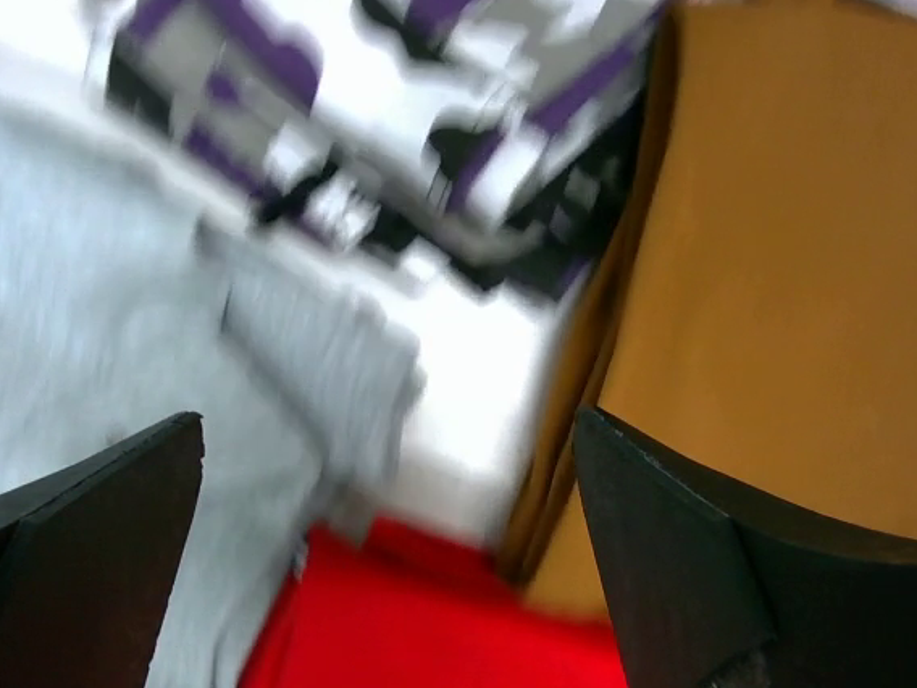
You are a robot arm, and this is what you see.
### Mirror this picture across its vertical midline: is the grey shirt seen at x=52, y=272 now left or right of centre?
right

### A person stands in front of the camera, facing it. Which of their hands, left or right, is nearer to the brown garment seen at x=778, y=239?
left

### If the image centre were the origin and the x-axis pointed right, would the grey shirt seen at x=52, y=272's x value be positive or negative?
negative

